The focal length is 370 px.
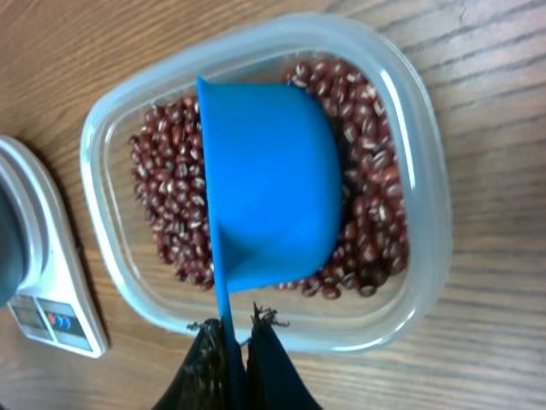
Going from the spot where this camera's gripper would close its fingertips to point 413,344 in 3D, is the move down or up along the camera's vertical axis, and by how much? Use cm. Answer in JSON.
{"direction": "down", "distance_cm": 3.9}

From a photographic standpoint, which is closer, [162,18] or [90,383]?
[162,18]

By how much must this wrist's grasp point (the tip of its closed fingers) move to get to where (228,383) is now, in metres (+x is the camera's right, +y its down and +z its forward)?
(-0.002, -0.002, -0.029)

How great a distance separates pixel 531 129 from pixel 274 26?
0.110 metres

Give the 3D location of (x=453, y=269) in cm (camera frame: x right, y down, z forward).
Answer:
(8.4, 3.0, 17.8)

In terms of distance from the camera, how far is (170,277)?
196mm

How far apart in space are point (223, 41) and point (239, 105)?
0.89 inches

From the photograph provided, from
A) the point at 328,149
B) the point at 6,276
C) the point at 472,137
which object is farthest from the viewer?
the point at 6,276

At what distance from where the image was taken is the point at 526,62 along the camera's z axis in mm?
145

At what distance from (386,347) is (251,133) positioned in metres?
0.150

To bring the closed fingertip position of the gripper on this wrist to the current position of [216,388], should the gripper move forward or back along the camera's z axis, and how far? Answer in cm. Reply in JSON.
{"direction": "back", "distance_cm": 3.5}

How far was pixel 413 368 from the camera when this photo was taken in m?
0.202

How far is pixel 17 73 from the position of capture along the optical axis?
310 mm

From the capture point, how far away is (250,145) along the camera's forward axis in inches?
4.70

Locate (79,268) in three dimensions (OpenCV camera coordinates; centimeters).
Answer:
(-17.7, 5.8, 32.4)

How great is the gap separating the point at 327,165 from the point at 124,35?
18.7cm

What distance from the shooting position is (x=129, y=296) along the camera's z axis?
0.185 m

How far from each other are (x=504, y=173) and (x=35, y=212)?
32.8cm

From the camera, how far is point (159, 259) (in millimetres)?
199

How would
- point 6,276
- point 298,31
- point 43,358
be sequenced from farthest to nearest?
point 43,358 → point 6,276 → point 298,31

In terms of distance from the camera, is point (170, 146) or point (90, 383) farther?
point (90, 383)

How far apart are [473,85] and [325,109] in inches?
2.57

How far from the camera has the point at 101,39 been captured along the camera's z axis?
0.819 feet

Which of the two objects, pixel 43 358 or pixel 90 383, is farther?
pixel 43 358

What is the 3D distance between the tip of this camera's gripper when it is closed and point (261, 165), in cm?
5.3

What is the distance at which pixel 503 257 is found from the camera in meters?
0.167

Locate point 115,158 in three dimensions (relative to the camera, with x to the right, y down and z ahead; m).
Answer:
(-0.080, -0.023, 0.182)
